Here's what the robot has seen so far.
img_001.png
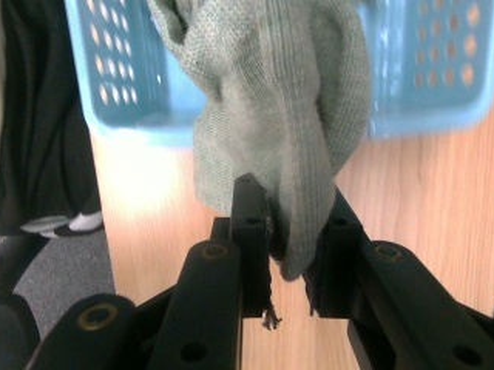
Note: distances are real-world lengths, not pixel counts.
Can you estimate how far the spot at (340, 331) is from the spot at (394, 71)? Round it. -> 23 cm.
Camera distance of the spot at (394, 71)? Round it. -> 24 cm.
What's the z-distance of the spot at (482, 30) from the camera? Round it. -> 17 cm.
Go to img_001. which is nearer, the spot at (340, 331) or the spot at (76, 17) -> The spot at (76, 17).
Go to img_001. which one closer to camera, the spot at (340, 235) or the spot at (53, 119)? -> The spot at (340, 235).
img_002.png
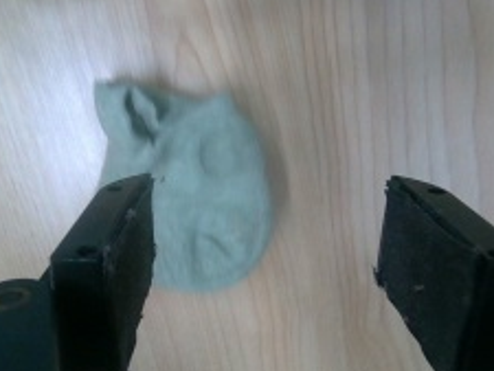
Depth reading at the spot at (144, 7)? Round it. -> 18 cm.
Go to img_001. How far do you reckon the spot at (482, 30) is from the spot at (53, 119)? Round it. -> 30 cm.
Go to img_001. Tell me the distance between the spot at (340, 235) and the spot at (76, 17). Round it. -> 16 cm.
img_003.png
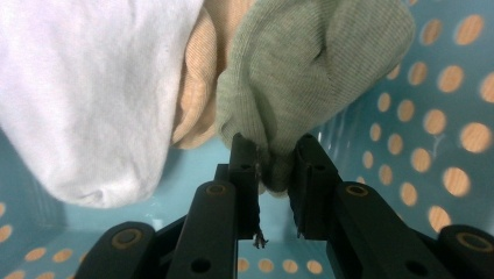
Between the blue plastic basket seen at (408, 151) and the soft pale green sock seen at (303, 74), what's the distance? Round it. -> 6 cm.
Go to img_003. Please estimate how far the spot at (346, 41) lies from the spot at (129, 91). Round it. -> 8 cm.
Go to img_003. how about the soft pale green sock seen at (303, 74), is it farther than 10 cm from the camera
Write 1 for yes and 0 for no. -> 0
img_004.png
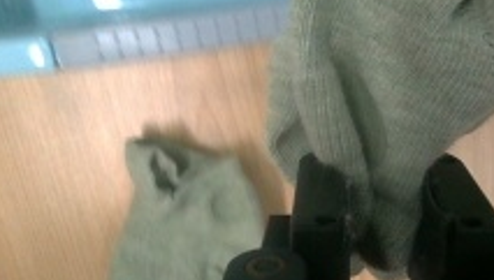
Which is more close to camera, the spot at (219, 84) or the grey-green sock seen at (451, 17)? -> The grey-green sock seen at (451, 17).
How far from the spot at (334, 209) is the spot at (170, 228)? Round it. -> 17 cm.
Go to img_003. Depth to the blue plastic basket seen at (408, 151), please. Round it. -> 10 cm.
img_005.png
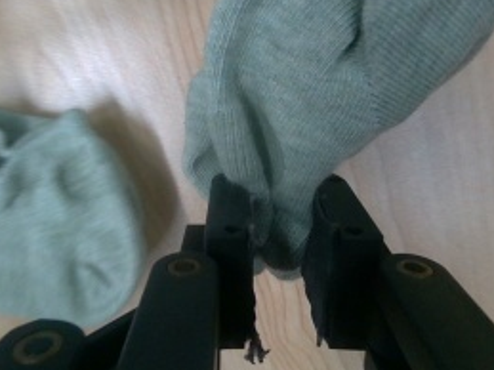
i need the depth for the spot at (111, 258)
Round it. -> 15 cm.
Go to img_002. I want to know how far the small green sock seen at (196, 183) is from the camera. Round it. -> 18 cm.
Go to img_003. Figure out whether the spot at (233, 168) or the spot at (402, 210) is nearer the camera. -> The spot at (233, 168).
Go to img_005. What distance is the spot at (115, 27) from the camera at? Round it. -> 15 cm.
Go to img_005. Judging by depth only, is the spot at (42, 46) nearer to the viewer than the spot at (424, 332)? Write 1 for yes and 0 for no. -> 0
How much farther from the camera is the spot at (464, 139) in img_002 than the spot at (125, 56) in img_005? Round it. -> 6 cm.
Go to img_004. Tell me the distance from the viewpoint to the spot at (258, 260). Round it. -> 7 cm.
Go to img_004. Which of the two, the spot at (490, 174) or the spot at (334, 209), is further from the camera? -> The spot at (490, 174).
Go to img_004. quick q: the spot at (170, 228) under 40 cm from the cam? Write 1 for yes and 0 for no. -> 1
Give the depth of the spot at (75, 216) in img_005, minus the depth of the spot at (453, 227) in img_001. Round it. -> -14 cm.
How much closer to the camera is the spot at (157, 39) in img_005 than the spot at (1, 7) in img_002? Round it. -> 3 cm.
